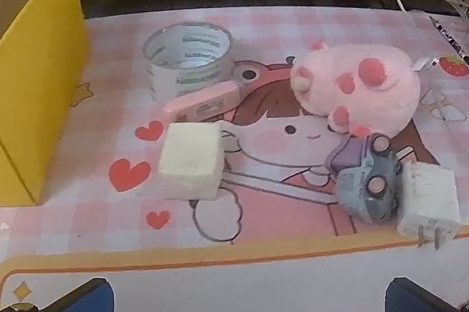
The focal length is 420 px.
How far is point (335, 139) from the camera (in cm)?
34.8
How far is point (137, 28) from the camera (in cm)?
46.1
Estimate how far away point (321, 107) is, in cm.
34.2
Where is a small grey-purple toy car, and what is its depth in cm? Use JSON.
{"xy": [366, 173], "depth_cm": 27.1}
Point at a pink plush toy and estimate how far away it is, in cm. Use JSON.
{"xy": [358, 82], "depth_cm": 30.7}
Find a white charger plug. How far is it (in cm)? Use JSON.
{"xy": [429, 201], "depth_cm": 27.6}
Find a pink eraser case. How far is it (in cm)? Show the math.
Pixel: (202, 99)
Endpoints: (162, 119), (241, 92)
Apparent size = √((241 − 162)² + (119 − 92)²) = 83 px
Actual size ≈ 7.1 cm
Distance = focal length × actual size ÷ apparent size = 420 × 7.1 ÷ 83 = 35.9 cm
